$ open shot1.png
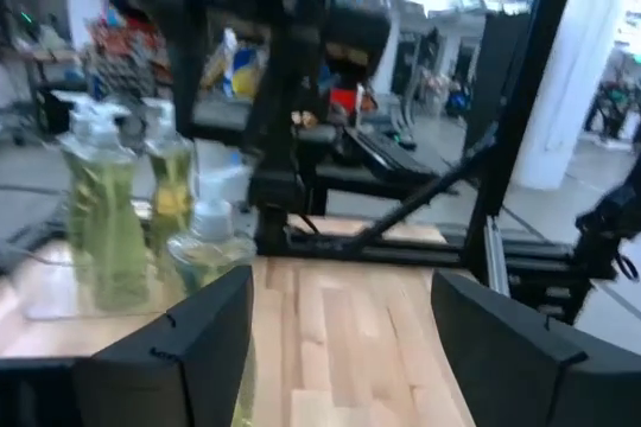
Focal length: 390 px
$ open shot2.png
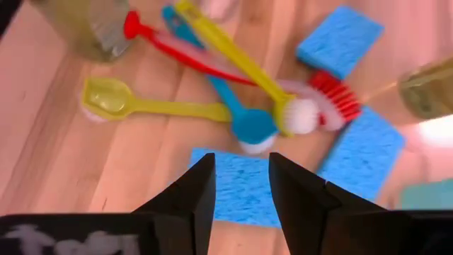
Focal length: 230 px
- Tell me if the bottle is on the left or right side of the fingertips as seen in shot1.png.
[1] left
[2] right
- [1]
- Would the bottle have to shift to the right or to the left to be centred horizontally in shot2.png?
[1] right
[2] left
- [2]
